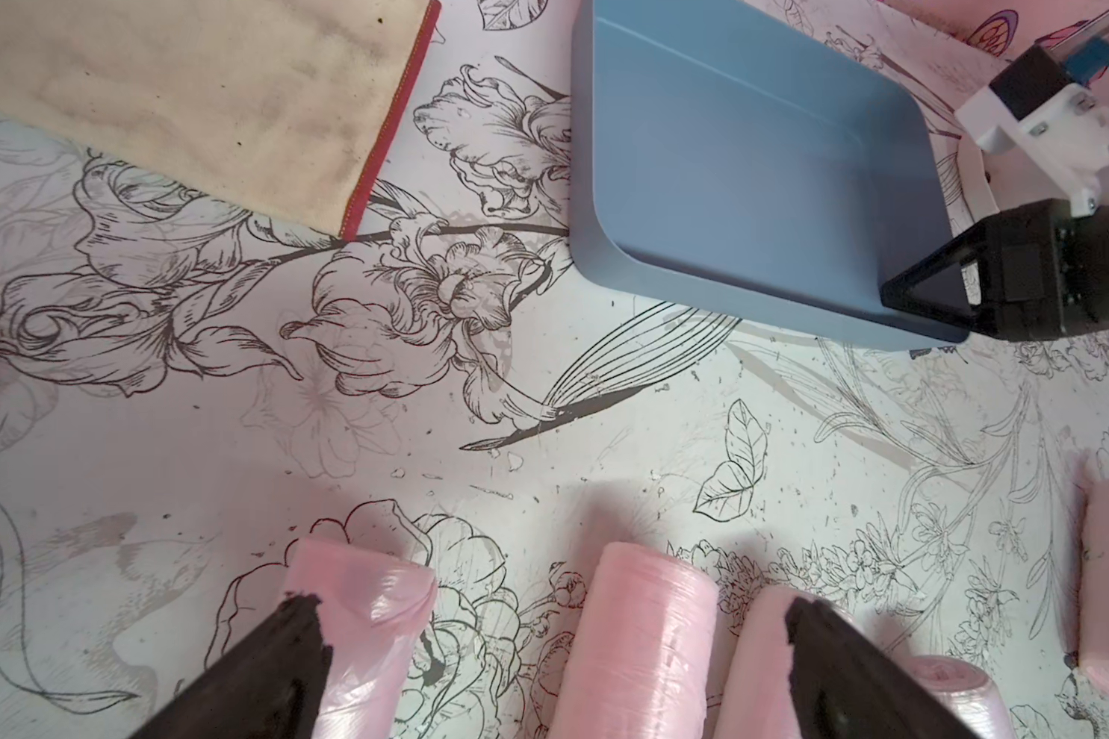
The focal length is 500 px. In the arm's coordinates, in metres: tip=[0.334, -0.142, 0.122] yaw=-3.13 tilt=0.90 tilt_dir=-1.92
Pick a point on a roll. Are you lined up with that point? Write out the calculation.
Roll: pixel (626, 731)
Going straight down, the gripper lands at: (441, 585)
Error right in the picture ≈ 0.054 m
Error up in the picture ≈ -0.039 m
Picture right, in the arm's axes = (cos(yaw), sin(yaw)) = (cos(-3.13), sin(-3.13)) = (-1.000, -0.012)
Picture up, in the arm's axes = (-sin(yaw), cos(yaw)) = (0.012, -1.000)
Move = error right × picture right + error up × picture up = 0.054 × (-1.000, -0.012) + (-0.039) × (0.012, -1.000) = (-0.054, 0.038) m
Goal = tip + move = (0.334, -0.142) + (-0.054, 0.038) = (0.280, -0.104) m
Distance to move = √((-0.054)² + 0.038²) = 0.066 m
Lined up (within 0.02 m)? 0.066 ≥ 0.02, so no
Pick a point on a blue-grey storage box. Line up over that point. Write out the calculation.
Blue-grey storage box: pixel (756, 195)
Going straight down, the gripper lands at: (441, 585)
Error right in the picture ≈ 0.178 m
Error up in the picture ≈ 0.206 m
Picture right, in the arm's axes = (cos(yaw), sin(yaw)) = (cos(-3.13), sin(-3.13)) = (-1.000, -0.012)
Picture up, in the arm's axes = (-sin(yaw), cos(yaw)) = (0.012, -1.000)
Move = error right × picture right + error up × picture up = 0.178 × (-1.000, -0.012) + 0.206 × (0.012, -1.000) = (-0.176, -0.208) m
Goal = tip + move = (0.334, -0.142) + (-0.176, -0.208) = (0.158, -0.350) m
Distance to move = √((-0.176)² + (-0.208)²) = 0.272 m
Already lined up (within 0.02 m)? 0.272 ≥ 0.02, so no
